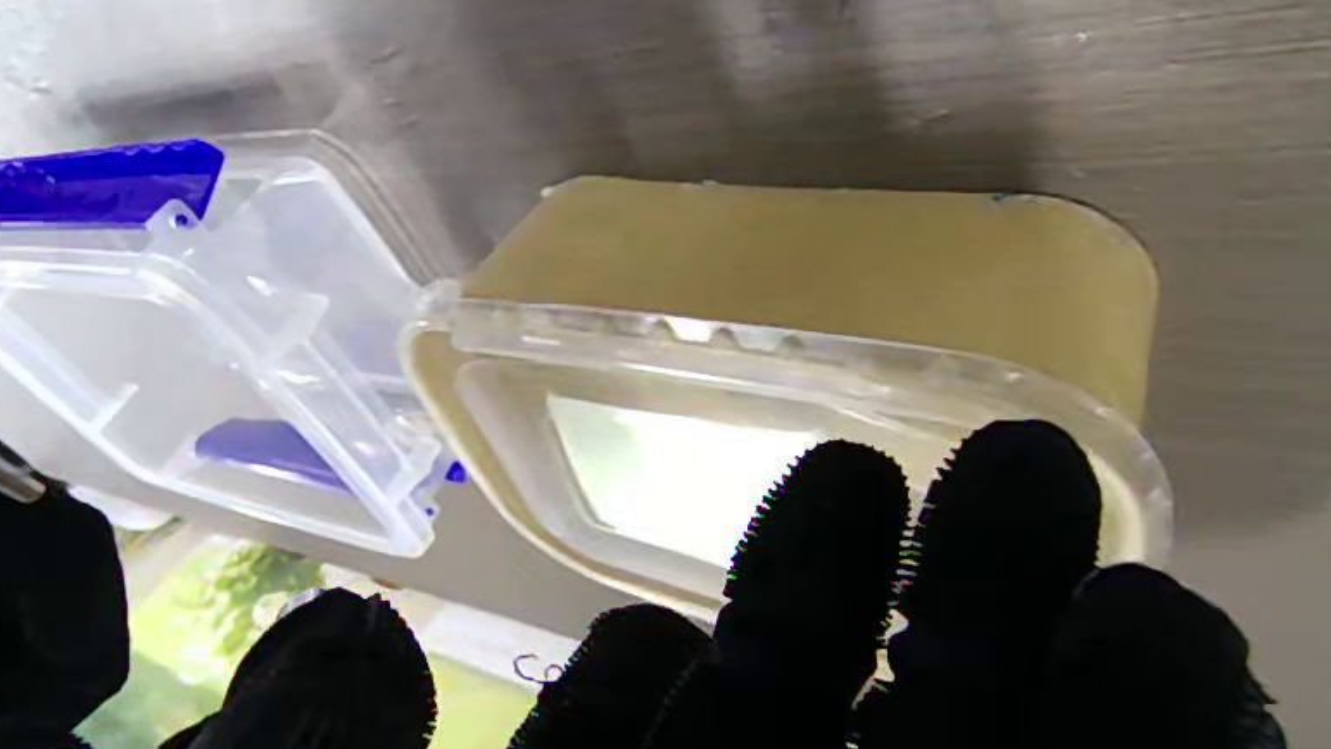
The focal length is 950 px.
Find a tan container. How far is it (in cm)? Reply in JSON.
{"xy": [834, 273], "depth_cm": 17.6}
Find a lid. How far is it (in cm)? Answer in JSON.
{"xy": [696, 453], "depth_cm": 20.9}
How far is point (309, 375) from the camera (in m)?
0.270
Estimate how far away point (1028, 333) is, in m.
0.154
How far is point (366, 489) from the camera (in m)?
0.297
